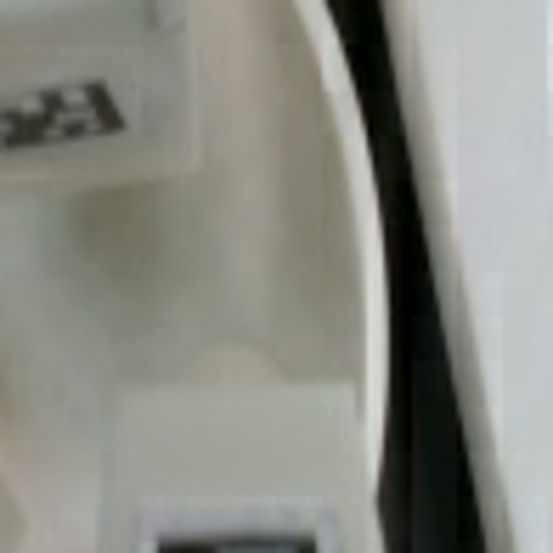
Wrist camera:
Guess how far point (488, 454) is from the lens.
The depth is 14.1 cm.
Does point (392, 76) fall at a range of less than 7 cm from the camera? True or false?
false
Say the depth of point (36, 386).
It's about 15.1 cm away.
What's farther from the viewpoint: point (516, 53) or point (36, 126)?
Point (516, 53), I'd say.
